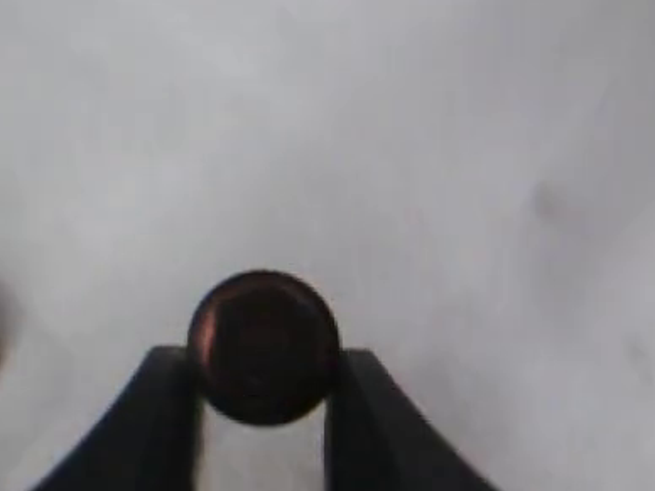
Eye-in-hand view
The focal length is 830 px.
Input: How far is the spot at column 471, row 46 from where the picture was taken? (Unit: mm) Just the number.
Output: 351
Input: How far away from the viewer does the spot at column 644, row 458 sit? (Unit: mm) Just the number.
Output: 326
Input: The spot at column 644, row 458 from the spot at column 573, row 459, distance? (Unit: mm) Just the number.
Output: 26
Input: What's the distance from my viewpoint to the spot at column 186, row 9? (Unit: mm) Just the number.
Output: 341
